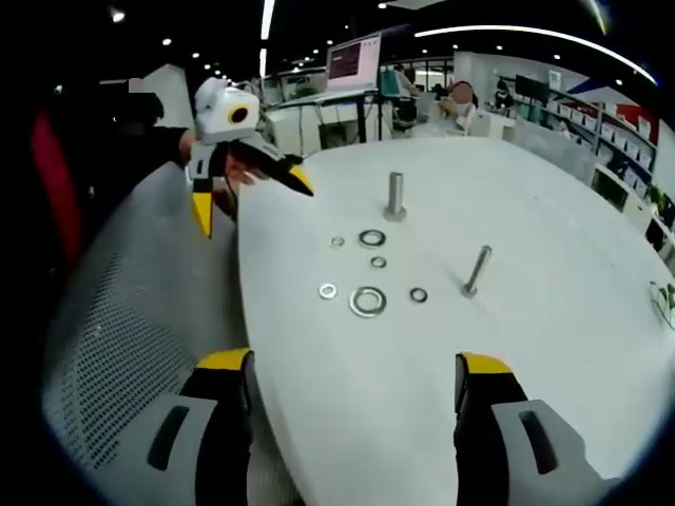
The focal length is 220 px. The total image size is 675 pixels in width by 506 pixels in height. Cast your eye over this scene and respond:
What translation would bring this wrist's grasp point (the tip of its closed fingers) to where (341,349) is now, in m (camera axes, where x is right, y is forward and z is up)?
(-0.008, 0.052, -0.015)

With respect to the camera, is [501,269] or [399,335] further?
[501,269]

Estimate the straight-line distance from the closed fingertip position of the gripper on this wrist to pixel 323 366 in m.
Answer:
0.05

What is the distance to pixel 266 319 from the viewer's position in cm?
20.4

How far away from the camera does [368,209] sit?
1.101 ft

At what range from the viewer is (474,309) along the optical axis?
0.625 ft

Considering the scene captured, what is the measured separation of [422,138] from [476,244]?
59.1cm

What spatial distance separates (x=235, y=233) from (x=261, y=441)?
307 millimetres

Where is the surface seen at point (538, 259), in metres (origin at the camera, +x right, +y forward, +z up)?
(0.268, 0.225, -0.003)

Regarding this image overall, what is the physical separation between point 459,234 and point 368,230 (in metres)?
0.12

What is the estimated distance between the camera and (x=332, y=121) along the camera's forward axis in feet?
6.18

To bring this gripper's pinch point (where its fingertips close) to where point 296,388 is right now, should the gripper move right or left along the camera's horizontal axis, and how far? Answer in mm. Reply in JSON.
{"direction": "left", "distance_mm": 42}

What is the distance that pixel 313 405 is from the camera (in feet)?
0.47

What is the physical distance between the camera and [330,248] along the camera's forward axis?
27.5cm

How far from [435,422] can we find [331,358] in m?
0.10

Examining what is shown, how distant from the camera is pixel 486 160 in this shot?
519 millimetres

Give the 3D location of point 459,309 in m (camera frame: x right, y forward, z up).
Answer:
(0.110, 0.193, -0.050)

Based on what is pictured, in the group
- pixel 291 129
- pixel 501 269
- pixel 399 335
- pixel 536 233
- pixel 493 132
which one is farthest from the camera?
pixel 493 132

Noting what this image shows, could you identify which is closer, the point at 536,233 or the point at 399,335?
the point at 399,335

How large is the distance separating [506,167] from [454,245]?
18.75 inches

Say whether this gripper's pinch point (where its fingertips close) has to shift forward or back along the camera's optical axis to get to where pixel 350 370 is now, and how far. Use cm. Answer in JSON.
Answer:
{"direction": "forward", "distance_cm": 3.8}

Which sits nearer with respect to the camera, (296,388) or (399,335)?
(296,388)

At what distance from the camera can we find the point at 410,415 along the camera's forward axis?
130 mm

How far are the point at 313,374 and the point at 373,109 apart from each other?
2.41 m

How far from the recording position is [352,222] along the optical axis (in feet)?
1.02

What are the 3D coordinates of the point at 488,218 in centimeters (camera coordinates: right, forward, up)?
(22.8, 30.0, 6.2)

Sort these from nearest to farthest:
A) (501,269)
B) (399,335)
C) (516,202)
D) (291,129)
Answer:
(399,335) → (501,269) → (516,202) → (291,129)
